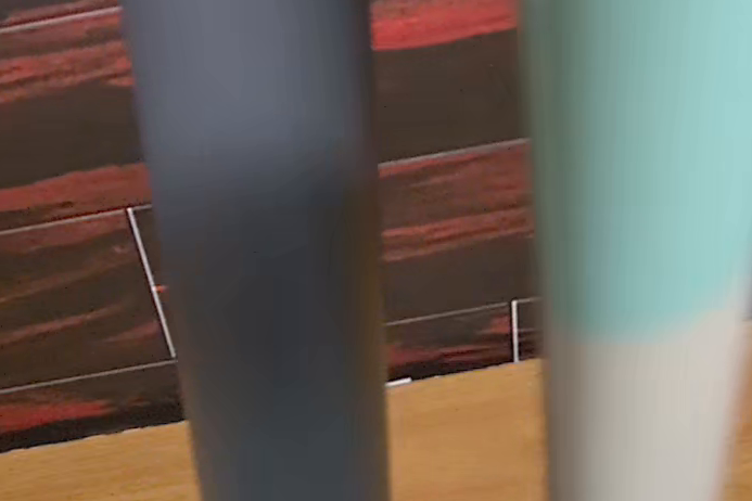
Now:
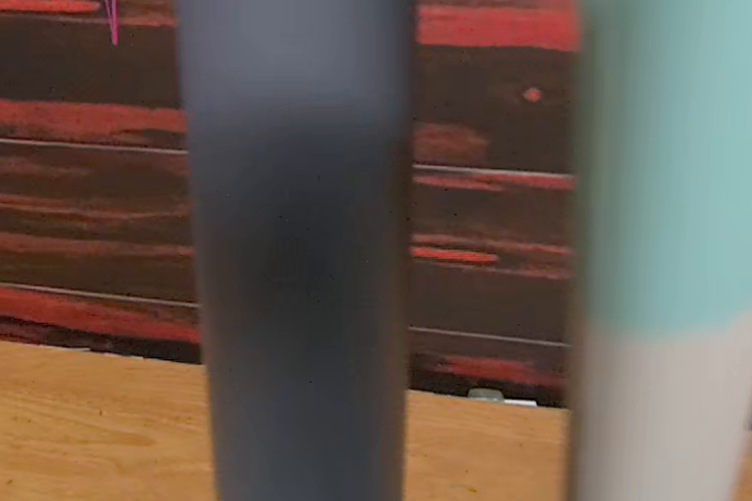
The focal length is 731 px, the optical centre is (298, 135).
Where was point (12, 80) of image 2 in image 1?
out of view
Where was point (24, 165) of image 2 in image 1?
out of view
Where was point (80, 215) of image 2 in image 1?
out of view
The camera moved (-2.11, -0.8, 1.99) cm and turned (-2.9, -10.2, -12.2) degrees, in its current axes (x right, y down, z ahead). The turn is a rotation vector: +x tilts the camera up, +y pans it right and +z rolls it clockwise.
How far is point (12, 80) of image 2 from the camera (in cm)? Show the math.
In image 1: out of view, so can't triangulate
Depth ≈ 44.1 cm
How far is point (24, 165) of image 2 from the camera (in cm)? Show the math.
In image 1: out of view, so can't triangulate
Depth ≈ 46.5 cm
